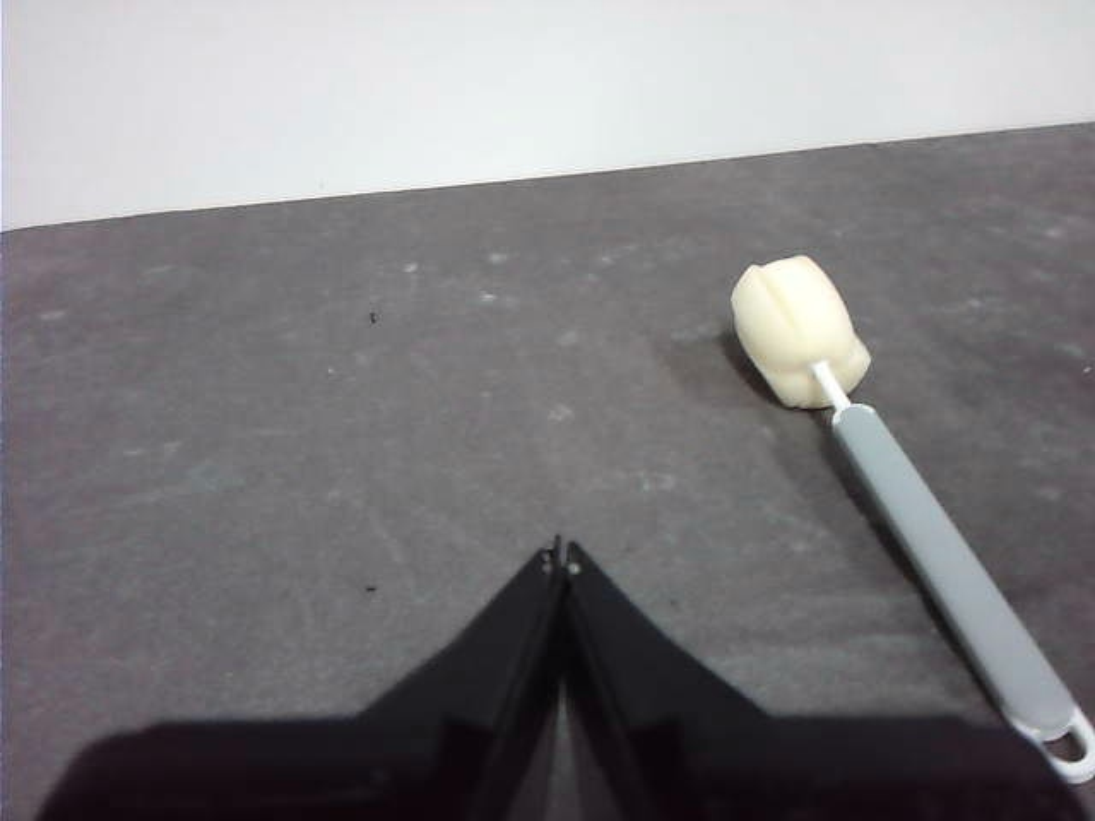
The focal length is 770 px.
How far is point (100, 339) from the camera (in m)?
0.493
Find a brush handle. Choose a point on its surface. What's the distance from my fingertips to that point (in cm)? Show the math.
Where the fingertips would meet: pixel (560, 568), depth ≈ 13.3 cm
Brush handle: pixel (1035, 700), depth ≈ 23.6 cm
Forward = object depth - fingertip depth = 23.6 - 13.3 = 10.3 cm
Right of the fingertips ≈ 14.4 cm
Down from the fingertips ≈ 6.1 cm
Total distance = √(forward² + right² + down²) = √(10.3² + 14.4² + 6.1²) = 18.7 cm
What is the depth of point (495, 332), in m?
0.482
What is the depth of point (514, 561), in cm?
30.8
